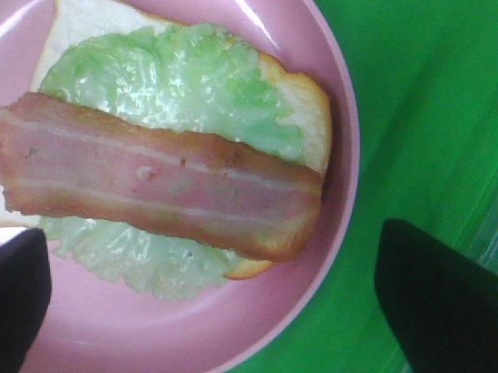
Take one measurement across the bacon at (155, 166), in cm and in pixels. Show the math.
Actual size ≈ 4.2 cm
Edge pixels: (143, 229), (163, 128)
Apparent size = √((163 - 143)² + (229 - 128)²) = 103 px
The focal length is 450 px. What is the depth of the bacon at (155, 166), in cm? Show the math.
Distance from the camera = focal length × actual size / apparent size = 450 × 4.2 / 103 = 18.3 cm
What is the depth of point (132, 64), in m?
0.189
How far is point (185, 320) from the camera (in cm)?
21.0
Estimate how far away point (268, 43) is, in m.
0.204
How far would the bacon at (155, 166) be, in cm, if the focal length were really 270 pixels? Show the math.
Distance from the camera = focal length × actual size / apparent size = 270 × 4.2 / 103 = 11.0 cm
